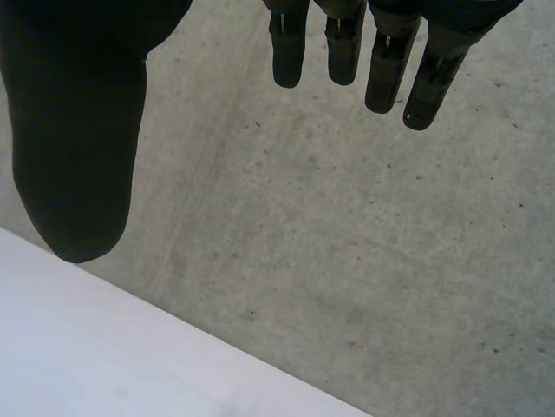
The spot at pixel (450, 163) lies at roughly sixty-two centimetres from the camera.
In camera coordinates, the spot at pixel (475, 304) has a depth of sixty-two centimetres.
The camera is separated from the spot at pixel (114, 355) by fifty-three centimetres.
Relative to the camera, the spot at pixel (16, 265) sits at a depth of sixty-five centimetres.
